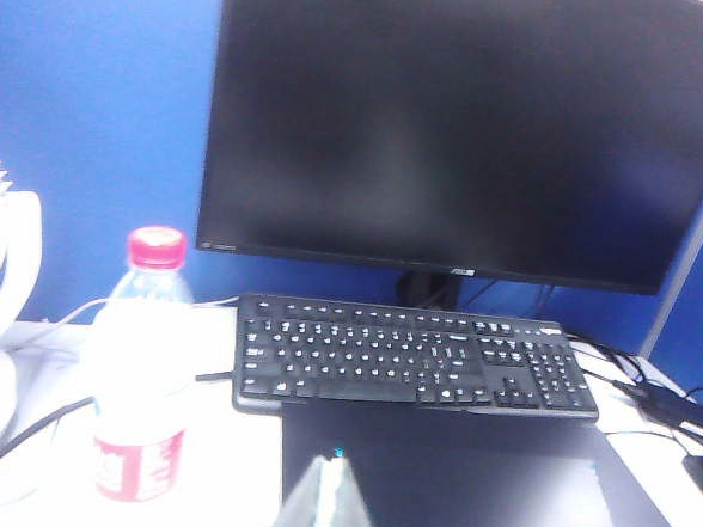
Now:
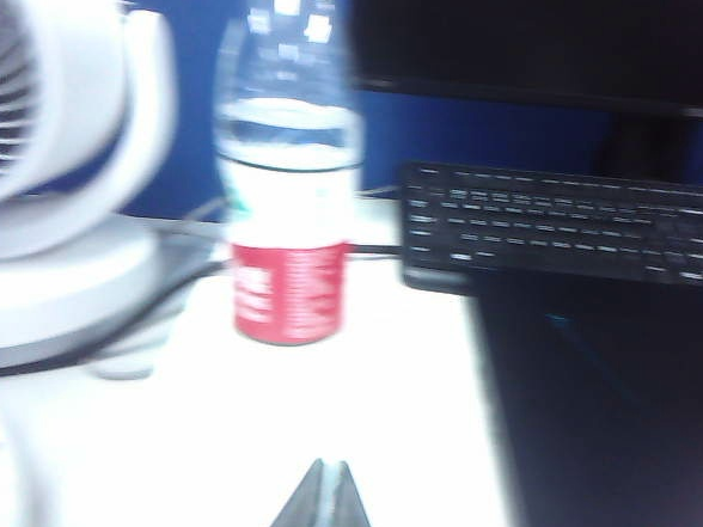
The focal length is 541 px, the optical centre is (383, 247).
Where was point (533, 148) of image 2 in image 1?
[352, 272]
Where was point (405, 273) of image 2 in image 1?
[236, 399]
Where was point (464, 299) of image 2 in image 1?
[281, 423]
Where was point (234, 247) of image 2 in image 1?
[97, 440]
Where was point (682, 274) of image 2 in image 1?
[441, 393]
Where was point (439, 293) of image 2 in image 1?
[261, 415]
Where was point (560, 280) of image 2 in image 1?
[350, 410]
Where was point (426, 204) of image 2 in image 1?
[259, 337]
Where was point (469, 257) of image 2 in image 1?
[286, 387]
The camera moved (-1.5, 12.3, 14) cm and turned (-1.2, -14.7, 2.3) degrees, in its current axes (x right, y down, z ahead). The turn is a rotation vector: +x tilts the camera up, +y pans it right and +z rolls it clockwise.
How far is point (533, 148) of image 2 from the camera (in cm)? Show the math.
In image 1: (352, 272)
Lens distortion: small
Without the rotation = (352, 272) rotated by (1.2, 14.7, -2.3) degrees = (493, 259)
Disparity in y = 259 - 148 = 111 px
Pixels from centre = 259 - 247 = 12 px
Depth = (focal length * move down - pixels from centre * move ahead) / disparity = (541 * 12.3 - 12 * 14) / 111 = (6654.3 - 168) / 111 = 6486.3 / 111 = 58.4 cm
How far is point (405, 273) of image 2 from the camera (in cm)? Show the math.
In image 1: (236, 399)
Lens distortion: small
Without the rotation = (236, 399) rotated by (1.2, 14.7, -2.3) degrees = (384, 385)
Disparity in y = 385 - 273 = 112 px
Pixels from centre = 385 - 247 = 138 px
Depth = (focal length * move down - pixels from centre * move ahead) / disparity = (541 * 12.3 - 138 * 14) / 112 = (6654.3 - 1932) / 112 = 4722.3 / 112 = 42.2 cm
